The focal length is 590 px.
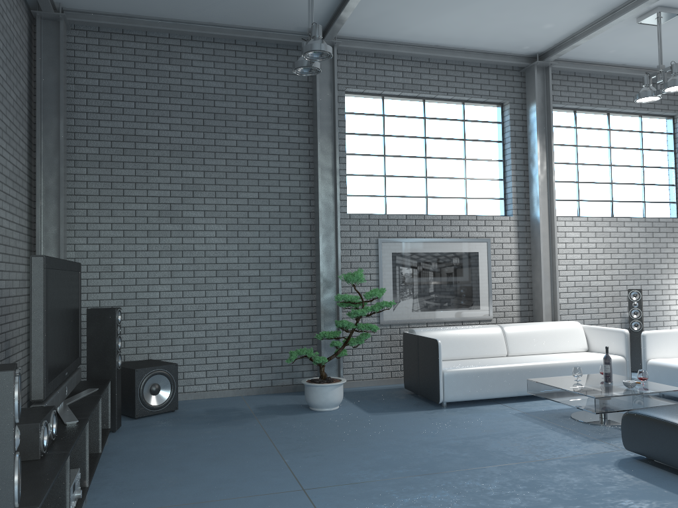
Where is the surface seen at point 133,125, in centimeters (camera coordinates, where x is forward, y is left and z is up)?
(620, 217, 136)

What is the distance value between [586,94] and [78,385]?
7024 mm

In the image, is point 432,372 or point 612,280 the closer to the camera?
point 432,372

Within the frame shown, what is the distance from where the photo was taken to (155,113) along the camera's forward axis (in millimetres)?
6271

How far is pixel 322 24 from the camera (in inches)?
249

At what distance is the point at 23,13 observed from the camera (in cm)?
553

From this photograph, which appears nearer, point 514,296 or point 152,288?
point 152,288

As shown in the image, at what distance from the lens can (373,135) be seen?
23.5 feet

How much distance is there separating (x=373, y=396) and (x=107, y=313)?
9.28ft

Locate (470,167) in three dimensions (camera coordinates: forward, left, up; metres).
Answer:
(7.53, -1.69, 1.11)

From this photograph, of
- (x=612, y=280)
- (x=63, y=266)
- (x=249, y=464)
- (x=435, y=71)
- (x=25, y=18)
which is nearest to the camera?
(x=63, y=266)

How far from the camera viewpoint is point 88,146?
19.9ft

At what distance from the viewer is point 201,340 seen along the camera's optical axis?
630 cm

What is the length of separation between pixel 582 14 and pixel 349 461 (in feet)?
17.0

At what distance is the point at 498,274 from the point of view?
7.36 m

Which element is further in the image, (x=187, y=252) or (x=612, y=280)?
(x=612, y=280)

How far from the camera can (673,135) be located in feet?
27.7

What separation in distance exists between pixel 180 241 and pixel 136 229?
0.47m

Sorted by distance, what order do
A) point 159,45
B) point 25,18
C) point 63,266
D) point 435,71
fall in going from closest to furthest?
1. point 63,266
2. point 25,18
3. point 159,45
4. point 435,71

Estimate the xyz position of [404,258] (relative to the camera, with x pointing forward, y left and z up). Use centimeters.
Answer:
(699, -78, -6)

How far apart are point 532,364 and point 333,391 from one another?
202cm

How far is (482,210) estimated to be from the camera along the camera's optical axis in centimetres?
755

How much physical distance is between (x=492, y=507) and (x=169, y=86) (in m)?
5.19
